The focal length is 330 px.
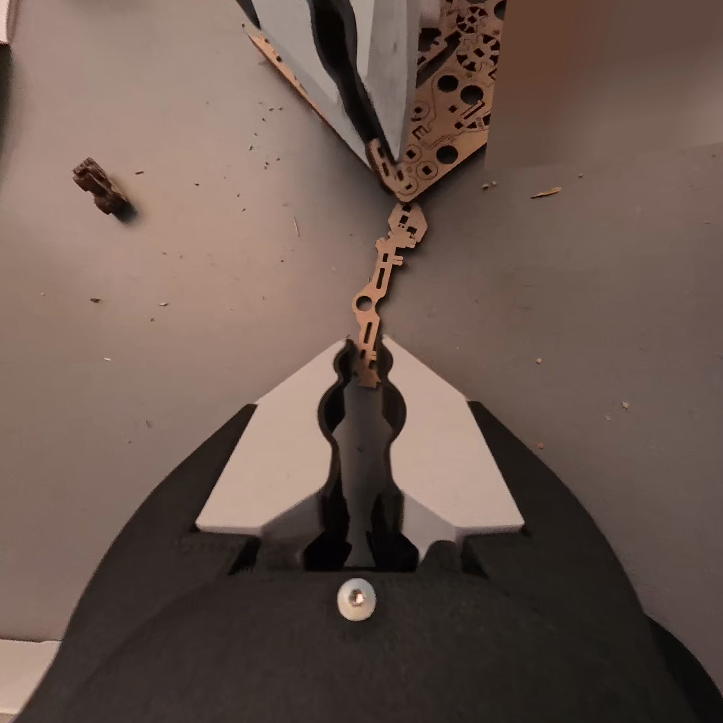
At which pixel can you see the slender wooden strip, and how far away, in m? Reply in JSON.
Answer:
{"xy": [382, 283], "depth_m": 0.158}

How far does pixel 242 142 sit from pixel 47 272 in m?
0.127

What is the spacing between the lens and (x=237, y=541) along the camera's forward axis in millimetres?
62

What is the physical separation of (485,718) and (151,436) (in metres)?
0.169

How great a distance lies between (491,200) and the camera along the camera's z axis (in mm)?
161

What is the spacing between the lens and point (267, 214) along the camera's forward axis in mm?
174

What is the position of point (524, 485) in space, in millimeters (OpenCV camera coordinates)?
(36, 27, 70)

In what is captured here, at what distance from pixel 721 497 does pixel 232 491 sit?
0.183 metres

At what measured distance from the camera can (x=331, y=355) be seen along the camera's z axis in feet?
0.390

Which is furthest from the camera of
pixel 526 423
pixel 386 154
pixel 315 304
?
pixel 315 304

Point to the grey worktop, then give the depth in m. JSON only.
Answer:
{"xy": [144, 275], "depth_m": 0.176}

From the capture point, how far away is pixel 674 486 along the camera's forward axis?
0.427 ft

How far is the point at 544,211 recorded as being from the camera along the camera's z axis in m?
0.157

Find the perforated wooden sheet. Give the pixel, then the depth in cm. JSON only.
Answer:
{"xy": [450, 100], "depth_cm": 16.8}

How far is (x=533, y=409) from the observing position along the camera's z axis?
0.142 m

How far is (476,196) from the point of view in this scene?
16.2cm

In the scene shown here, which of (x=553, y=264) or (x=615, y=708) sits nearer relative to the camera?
(x=615, y=708)

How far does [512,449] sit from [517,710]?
1.93 inches

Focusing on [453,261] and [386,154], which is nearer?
[386,154]

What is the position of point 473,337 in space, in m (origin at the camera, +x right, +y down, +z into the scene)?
(0.052, -0.011, 0.151)
